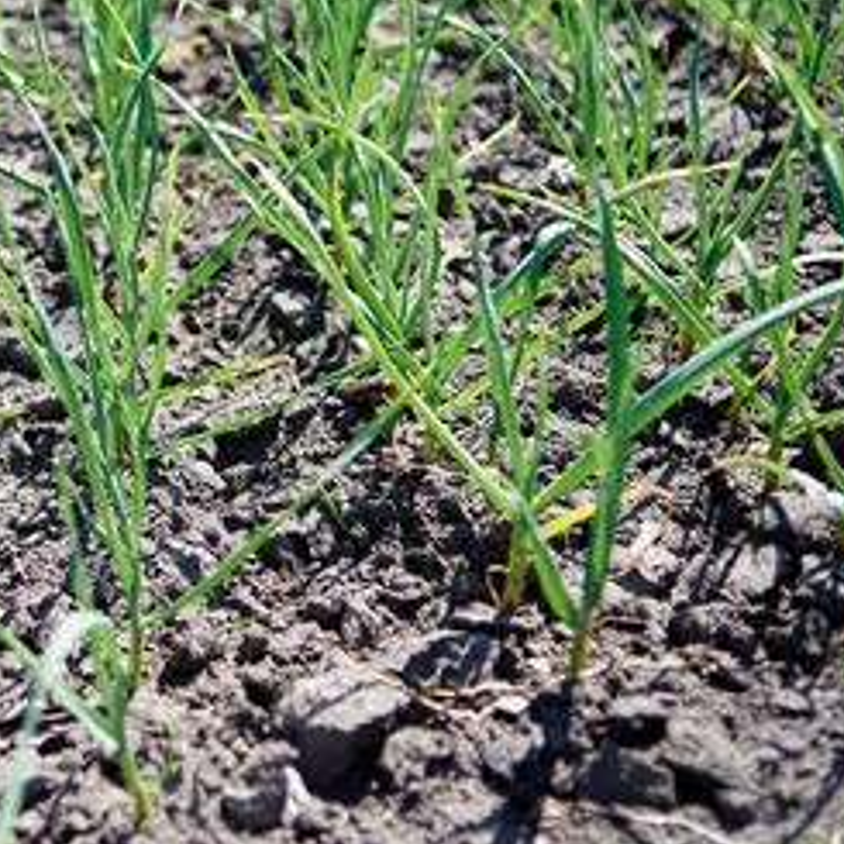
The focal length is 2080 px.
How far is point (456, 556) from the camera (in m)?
0.80
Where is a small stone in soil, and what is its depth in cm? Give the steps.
Pixel: (339, 721)
Endpoints: (301, 756), (384, 683)
Apparent size = √((384 - 301)² + (756 - 683)²) = 111 px
Physical size ≈ 3.8 cm
Distance = focal length · physical size / apparent size = 2080 · 3.8 / 111 = 71.2 cm
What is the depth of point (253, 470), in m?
0.85
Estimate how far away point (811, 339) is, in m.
0.86
